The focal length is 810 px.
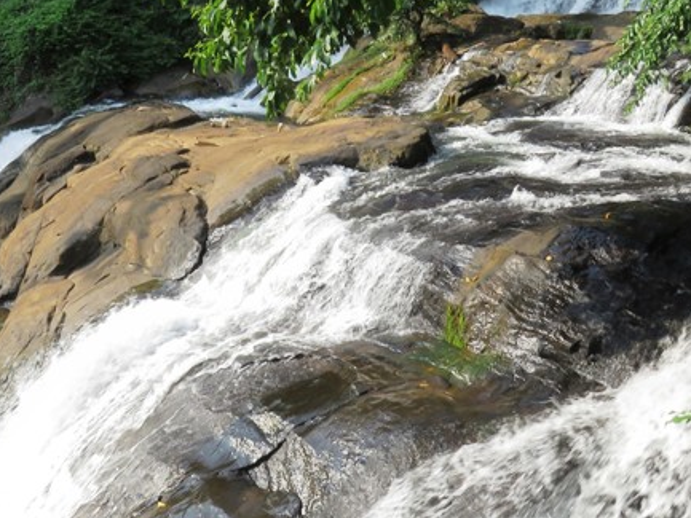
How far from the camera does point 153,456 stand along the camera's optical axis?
515 cm

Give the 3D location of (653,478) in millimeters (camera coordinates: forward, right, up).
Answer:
(4239, 1538, -1102)

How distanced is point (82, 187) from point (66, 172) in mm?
1301

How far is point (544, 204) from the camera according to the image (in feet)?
22.0

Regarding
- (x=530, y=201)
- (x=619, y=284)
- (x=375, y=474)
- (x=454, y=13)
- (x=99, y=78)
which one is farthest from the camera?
(x=99, y=78)

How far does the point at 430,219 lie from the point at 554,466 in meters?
2.72

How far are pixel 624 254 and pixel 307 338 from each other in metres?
2.27

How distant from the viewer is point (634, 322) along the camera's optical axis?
17.1ft

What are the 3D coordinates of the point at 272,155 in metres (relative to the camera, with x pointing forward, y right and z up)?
(8.72, -0.81, 1.13)

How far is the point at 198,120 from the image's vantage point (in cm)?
1160

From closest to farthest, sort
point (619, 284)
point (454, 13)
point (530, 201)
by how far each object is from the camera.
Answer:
point (619, 284) < point (530, 201) < point (454, 13)

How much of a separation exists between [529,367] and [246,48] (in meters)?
2.61

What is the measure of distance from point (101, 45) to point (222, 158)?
8.55m

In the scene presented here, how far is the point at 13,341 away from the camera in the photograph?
25.3ft

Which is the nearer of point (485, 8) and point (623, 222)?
point (623, 222)

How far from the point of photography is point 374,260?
6351mm

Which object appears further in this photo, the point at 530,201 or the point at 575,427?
the point at 530,201

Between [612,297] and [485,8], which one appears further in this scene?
[485,8]

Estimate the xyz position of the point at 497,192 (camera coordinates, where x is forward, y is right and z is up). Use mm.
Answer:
(7133, 1309, 589)

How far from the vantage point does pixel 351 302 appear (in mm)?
6281

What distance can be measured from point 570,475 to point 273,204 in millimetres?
4421

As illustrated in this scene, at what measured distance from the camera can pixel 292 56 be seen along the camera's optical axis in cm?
428

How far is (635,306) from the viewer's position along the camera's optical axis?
5284 mm
